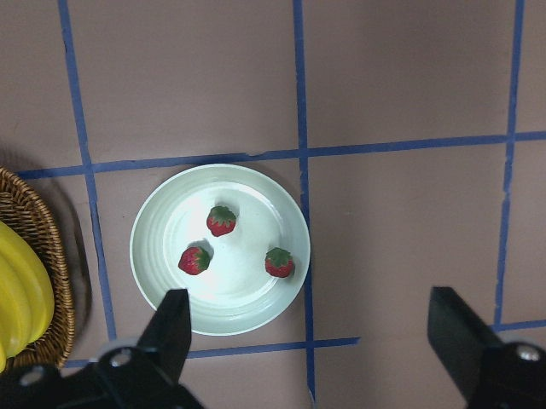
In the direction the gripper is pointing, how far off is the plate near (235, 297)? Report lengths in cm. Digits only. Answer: 29.0
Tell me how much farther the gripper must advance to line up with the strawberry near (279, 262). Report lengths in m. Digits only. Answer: 0.269
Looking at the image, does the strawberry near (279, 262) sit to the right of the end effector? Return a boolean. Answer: False
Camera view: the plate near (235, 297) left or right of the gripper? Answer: left
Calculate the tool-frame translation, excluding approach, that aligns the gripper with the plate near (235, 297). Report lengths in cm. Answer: left by 7.0, then down by 13.7
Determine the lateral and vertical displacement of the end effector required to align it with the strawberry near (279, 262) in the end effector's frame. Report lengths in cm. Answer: left by 1.8, then down by 8.3
